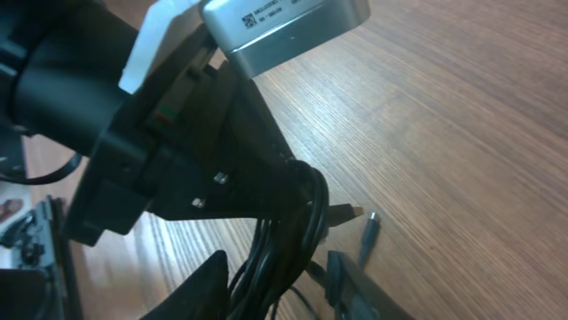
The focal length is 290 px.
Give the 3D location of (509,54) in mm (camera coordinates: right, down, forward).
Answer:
(229, -104, 285)

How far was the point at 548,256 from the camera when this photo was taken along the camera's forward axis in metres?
0.217

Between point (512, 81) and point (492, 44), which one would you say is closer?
point (512, 81)

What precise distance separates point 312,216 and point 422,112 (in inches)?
8.49

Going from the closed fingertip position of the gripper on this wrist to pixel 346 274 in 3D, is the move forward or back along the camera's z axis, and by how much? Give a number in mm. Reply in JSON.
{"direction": "back", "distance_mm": 20}

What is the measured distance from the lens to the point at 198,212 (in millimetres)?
134

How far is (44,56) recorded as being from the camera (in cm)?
9.3

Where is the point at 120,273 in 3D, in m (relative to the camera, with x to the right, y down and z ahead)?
(-0.195, 0.138, 0.346)

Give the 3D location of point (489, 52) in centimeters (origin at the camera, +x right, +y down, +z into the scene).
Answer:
(21.4, -11.0, 29.3)

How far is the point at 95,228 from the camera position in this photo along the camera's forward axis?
0.099 meters

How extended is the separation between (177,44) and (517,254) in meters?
0.279

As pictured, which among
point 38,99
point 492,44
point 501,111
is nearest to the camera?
point 38,99

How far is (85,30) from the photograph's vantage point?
0.327 ft

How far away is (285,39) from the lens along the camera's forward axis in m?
0.104

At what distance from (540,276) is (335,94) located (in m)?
0.243

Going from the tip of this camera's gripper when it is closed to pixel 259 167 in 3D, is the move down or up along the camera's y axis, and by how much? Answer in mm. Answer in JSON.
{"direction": "up", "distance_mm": 31}

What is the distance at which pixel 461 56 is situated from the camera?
301mm

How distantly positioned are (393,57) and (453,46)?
0.061m

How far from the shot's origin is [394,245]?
0.838 feet

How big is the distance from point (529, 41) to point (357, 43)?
0.171 metres

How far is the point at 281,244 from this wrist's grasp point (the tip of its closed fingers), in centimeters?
3.6

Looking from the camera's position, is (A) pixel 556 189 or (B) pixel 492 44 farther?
(B) pixel 492 44

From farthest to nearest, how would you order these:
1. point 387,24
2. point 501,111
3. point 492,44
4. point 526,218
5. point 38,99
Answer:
point 387,24
point 492,44
point 501,111
point 526,218
point 38,99

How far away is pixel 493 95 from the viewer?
0.903 ft

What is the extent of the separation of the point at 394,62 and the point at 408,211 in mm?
171

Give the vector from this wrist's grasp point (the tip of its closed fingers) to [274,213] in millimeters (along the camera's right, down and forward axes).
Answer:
(-3, -8, 48)
